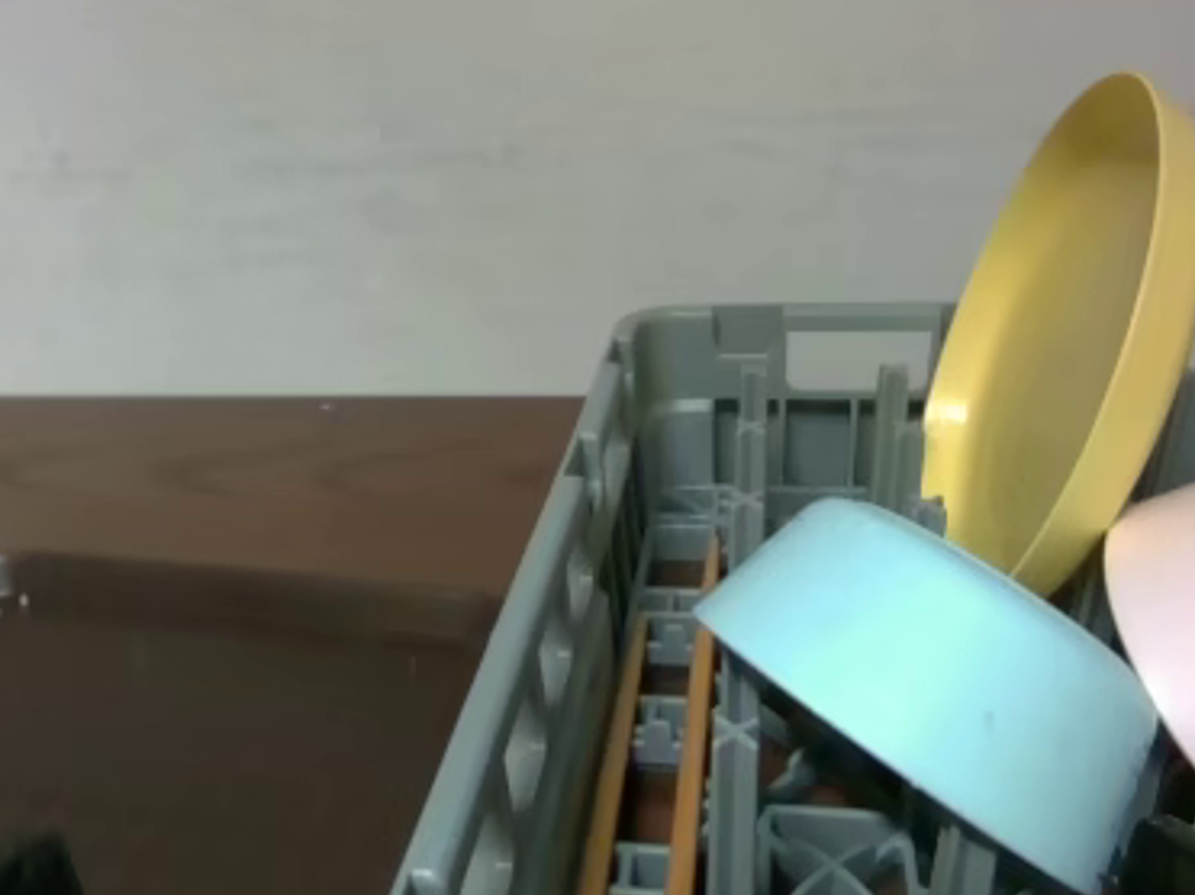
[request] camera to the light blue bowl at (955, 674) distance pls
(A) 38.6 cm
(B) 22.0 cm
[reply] (B)
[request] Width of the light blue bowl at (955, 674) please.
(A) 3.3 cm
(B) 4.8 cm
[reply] (B)
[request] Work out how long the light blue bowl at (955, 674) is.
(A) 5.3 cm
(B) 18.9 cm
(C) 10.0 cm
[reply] (C)
